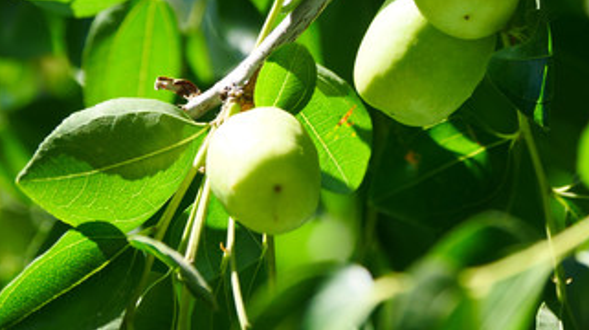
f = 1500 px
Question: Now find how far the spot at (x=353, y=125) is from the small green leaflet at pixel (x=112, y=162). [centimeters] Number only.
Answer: 5.2

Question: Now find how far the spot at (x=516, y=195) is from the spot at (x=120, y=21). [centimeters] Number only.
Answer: 11.4

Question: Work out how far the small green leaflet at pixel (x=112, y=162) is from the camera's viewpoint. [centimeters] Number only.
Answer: 29.5

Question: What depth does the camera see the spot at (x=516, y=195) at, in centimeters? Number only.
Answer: 34.5

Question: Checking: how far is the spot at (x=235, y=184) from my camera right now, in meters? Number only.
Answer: 0.278

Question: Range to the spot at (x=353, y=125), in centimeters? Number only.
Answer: 31.5

